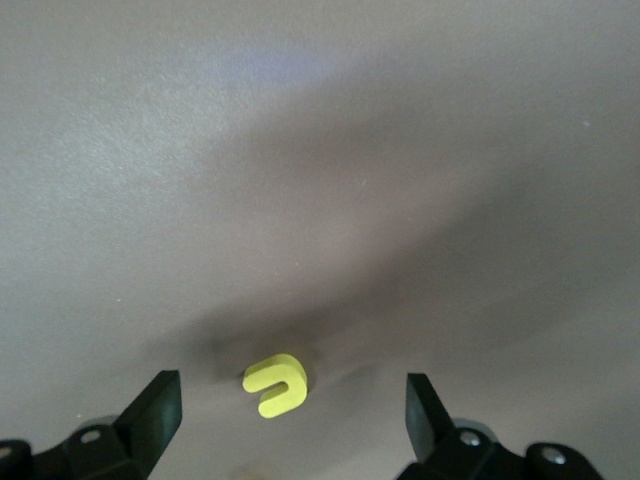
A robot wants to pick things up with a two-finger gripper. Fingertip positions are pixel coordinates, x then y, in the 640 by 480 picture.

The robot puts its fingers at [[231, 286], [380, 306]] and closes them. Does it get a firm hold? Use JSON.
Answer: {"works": false, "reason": "misses"}

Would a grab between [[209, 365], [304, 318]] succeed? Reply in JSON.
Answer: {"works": false, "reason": "misses"}

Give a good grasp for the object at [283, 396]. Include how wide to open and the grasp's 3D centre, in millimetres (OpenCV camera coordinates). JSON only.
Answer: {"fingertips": [[231, 401], [327, 360]], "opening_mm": 47, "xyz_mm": [-19, 61, 169]}

